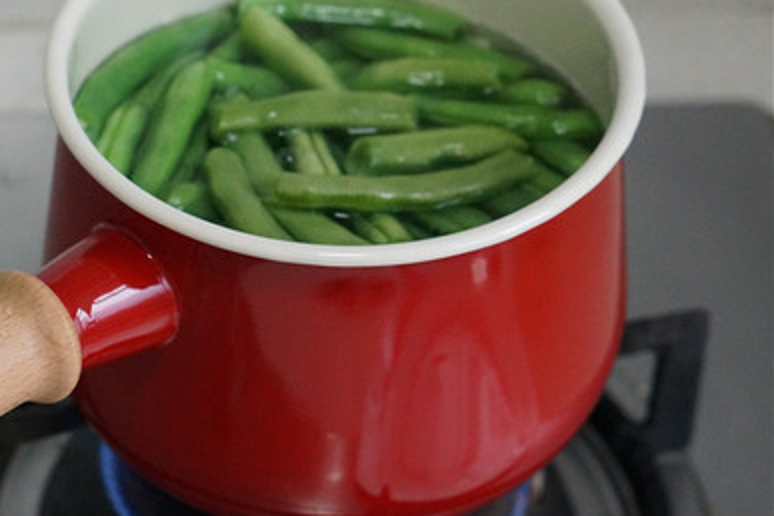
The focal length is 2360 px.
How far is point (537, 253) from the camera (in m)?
0.59
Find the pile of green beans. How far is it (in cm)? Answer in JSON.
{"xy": [335, 117], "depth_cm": 65.6}
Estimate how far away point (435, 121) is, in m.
0.67
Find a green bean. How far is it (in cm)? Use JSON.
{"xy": [405, 187], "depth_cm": 63.2}
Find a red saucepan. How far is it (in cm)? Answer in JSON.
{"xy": [207, 297], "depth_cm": 59.1}
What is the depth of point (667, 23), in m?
0.91
